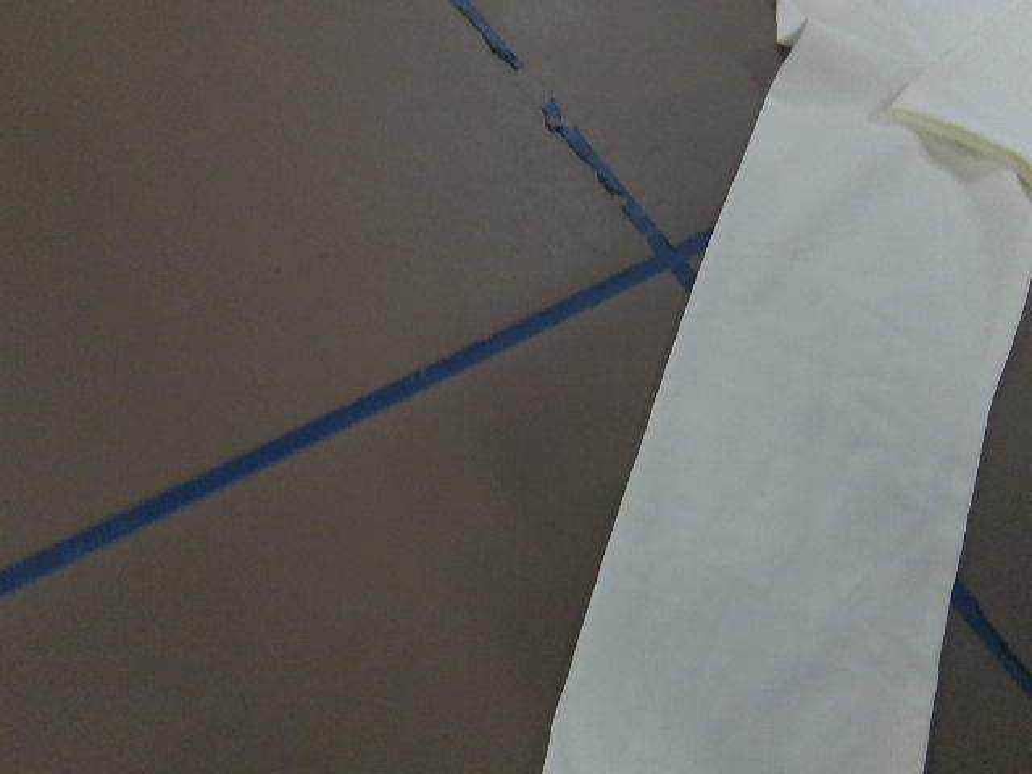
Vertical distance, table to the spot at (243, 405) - 0.0cm
